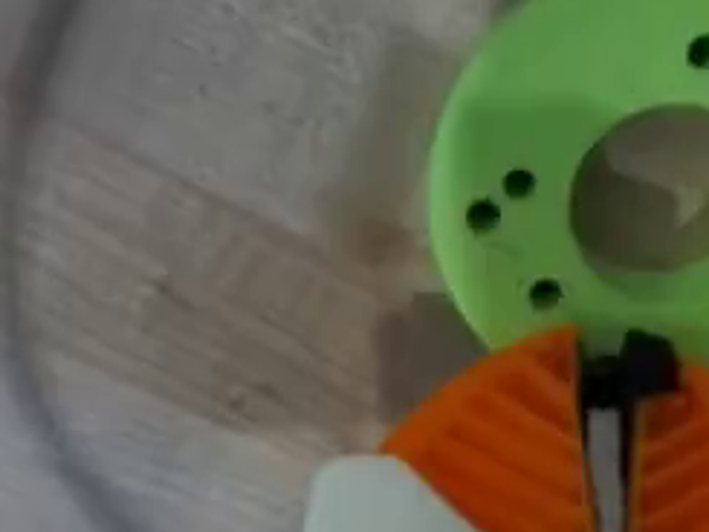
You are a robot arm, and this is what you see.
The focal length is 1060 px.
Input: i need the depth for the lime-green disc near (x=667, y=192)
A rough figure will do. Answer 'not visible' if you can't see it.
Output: 20 cm
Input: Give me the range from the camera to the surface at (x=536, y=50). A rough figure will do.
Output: 18 cm
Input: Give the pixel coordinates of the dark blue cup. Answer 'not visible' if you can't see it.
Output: not visible
